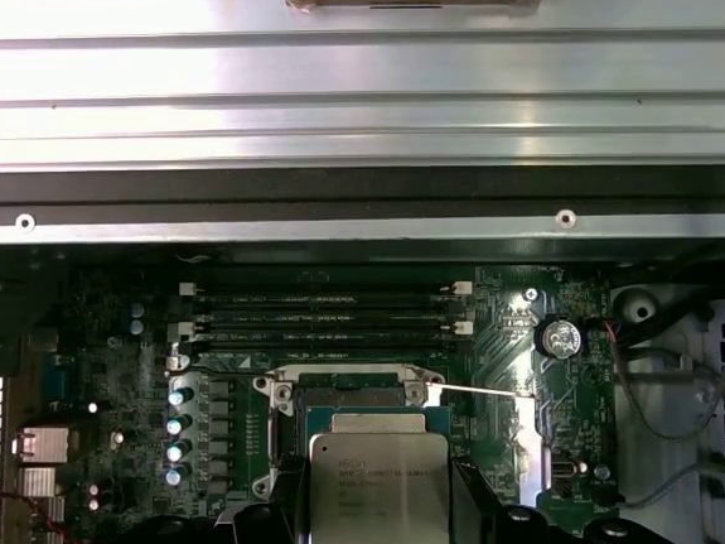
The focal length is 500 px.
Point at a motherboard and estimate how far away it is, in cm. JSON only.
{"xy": [193, 372], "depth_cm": 27.1}
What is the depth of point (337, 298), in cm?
27.2
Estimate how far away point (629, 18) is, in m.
0.304
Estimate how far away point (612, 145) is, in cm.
29.9
